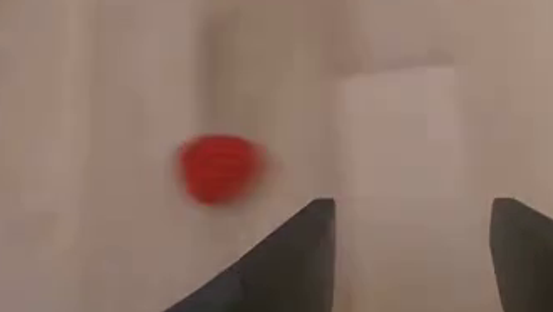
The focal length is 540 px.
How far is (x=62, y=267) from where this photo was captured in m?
0.205

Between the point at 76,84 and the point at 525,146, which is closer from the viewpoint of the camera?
the point at 525,146

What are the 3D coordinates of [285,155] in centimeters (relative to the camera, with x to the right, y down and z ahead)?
(0.4, 0.0, 19.4)

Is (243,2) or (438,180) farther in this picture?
(243,2)

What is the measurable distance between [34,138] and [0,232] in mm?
35

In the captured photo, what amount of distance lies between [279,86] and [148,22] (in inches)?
2.38

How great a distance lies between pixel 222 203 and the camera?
0.196 meters

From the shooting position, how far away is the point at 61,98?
22.2cm

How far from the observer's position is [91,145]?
214mm

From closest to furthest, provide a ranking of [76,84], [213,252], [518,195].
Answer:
[518,195] → [213,252] → [76,84]

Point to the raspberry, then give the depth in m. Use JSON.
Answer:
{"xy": [220, 171], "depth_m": 0.181}

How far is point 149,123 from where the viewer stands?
0.689 feet

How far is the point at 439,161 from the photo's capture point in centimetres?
18.0

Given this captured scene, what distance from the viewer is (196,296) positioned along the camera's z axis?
70 millimetres

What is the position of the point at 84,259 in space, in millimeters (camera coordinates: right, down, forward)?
(-65, 35, 204)

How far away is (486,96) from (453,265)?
0.059 metres

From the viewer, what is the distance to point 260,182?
0.637ft
